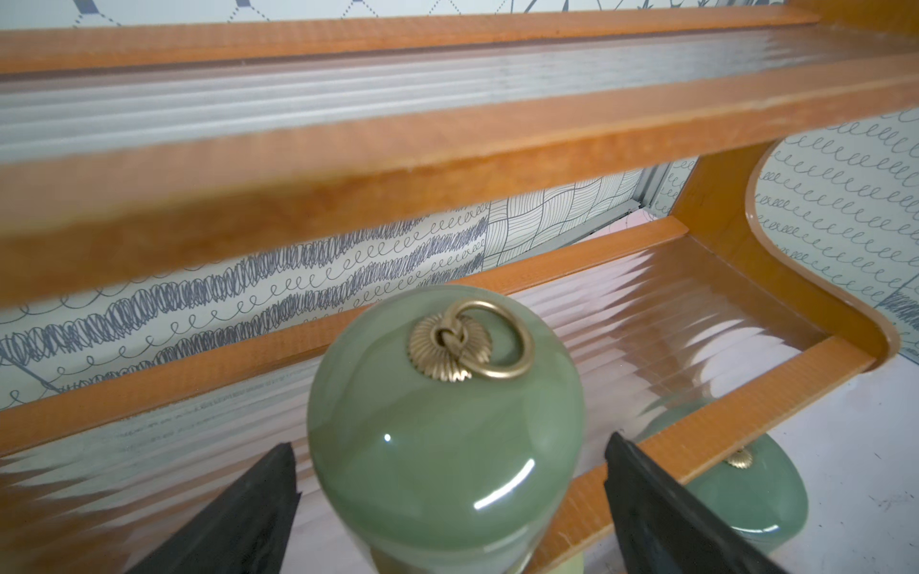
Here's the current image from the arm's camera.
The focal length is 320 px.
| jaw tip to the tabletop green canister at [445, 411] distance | 33 mm |
